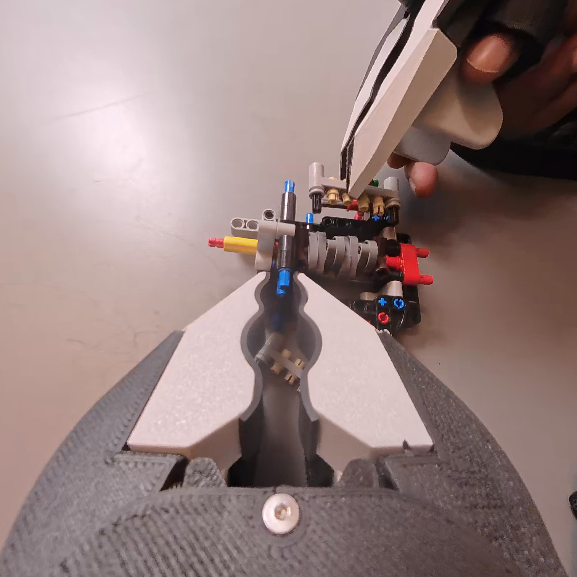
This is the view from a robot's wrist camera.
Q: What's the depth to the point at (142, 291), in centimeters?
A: ~15.4 cm
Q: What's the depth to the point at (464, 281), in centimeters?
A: ~19.3 cm
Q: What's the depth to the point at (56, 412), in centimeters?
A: ~12.6 cm
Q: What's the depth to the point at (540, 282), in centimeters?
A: ~20.3 cm
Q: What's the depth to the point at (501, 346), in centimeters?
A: ~17.8 cm
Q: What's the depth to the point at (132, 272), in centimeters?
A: ~15.7 cm
